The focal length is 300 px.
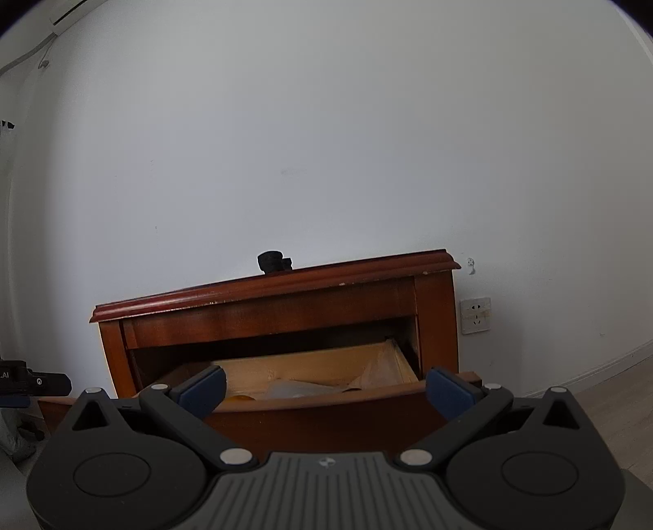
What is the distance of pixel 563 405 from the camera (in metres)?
0.07

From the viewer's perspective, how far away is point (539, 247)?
0.71 m

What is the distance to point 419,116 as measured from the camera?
2.277 feet

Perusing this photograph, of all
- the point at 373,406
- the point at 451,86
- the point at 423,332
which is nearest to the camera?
the point at 373,406

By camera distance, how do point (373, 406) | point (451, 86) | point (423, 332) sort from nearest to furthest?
1. point (373, 406)
2. point (423, 332)
3. point (451, 86)

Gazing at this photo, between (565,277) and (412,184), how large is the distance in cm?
56.2

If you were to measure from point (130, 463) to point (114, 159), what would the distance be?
1.04m

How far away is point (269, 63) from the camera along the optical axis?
695 mm

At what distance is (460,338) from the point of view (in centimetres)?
74.3

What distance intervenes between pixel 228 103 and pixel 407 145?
51.3 centimetres

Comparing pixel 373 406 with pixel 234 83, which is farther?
pixel 234 83

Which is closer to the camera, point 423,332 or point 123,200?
point 423,332

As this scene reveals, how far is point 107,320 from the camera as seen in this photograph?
34.9 centimetres

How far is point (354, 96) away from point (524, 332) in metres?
0.82

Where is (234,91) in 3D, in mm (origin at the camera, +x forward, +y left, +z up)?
(707, 257, 576)

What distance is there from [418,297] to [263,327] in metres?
0.18

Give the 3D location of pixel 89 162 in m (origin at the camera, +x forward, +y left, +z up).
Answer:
(0.732, 0.793, 0.441)

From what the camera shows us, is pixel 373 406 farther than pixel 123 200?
No

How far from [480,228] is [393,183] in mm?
263

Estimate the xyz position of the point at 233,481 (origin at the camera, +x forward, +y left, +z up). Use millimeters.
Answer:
(47, 17, -36)

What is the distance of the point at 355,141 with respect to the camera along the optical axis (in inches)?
27.95

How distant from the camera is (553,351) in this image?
2.392 feet

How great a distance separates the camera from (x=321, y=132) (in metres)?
0.71
